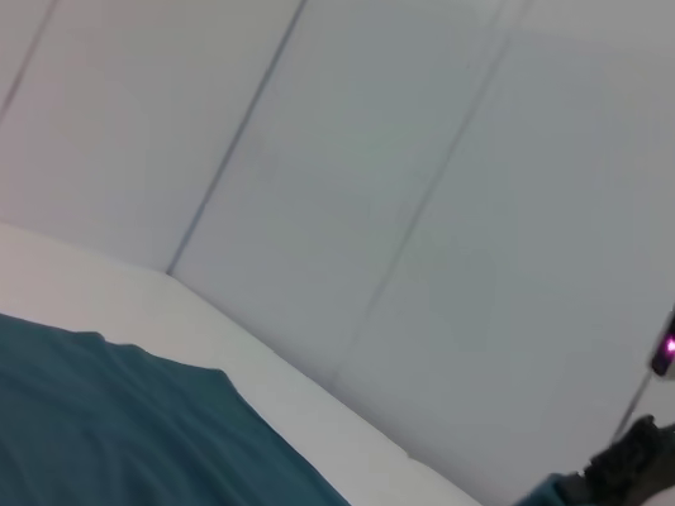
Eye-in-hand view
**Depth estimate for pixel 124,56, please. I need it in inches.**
Depth: 44.1 inches.

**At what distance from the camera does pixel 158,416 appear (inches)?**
Maybe 25.8 inches.

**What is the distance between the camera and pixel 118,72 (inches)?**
About 44.2 inches.

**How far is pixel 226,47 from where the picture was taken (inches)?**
The camera is 48.8 inches from pixel 226,47.

